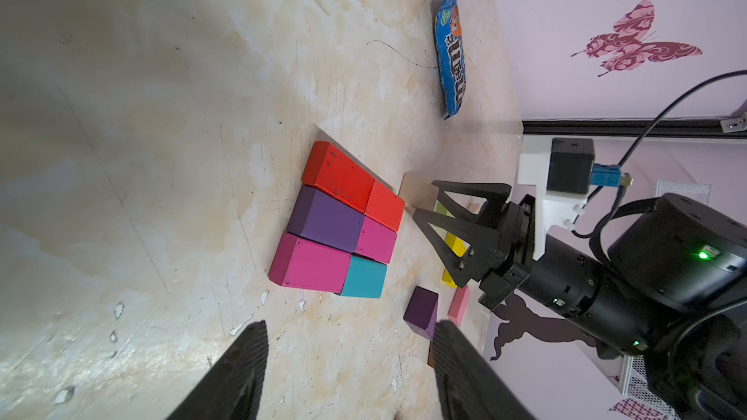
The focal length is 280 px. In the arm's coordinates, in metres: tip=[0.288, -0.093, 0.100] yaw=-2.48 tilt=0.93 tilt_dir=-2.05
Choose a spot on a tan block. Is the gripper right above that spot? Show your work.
Tan block: at (419, 195)
Going straight down, the gripper lands at: (219, 267)
Error right in the picture ≈ 0.210 m
Error up in the picture ≈ 0.009 m
Picture right, in the arm's axes = (cos(yaw), sin(yaw)) = (cos(-2.48), sin(-2.48)) = (-0.789, -0.614)
Picture up, in the arm's axes = (-sin(yaw), cos(yaw)) = (0.614, -0.789)
Move = error right × picture right + error up × picture up = 0.210 × (-0.789, -0.614) + 0.009 × (0.614, -0.789) = (-0.160, -0.136) m
Goal = tip + move = (0.288, -0.093) + (-0.160, -0.136) = (0.128, -0.229) m
Distance to move = √((-0.160)² + (-0.136)²) = 0.210 m
Lined up (within 0.02 m)? 0.210 ≥ 0.02, so no
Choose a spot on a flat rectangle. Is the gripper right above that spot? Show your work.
Flat rectangle: at (338, 222)
Going straight down, the gripper lands at: (219, 267)
Error right in the picture ≈ 0.079 m
Error up in the picture ≈ 0.010 m
Picture right, in the arm's axes = (cos(yaw), sin(yaw)) = (cos(-2.48), sin(-2.48)) = (-0.789, -0.614)
Picture up, in the arm's axes = (-sin(yaw), cos(yaw)) = (0.614, -0.789)
Move = error right × picture right + error up × picture up = 0.079 × (-0.789, -0.614) + 0.010 × (0.614, -0.789) = (-0.056, -0.056) m
Goal = tip + move = (0.288, -0.093) + (-0.056, -0.056) = (0.232, -0.149) m
Distance to move = √((-0.056)² + (-0.056)²) = 0.079 m
Lined up (within 0.02 m)? 0.079 ≥ 0.02, so no
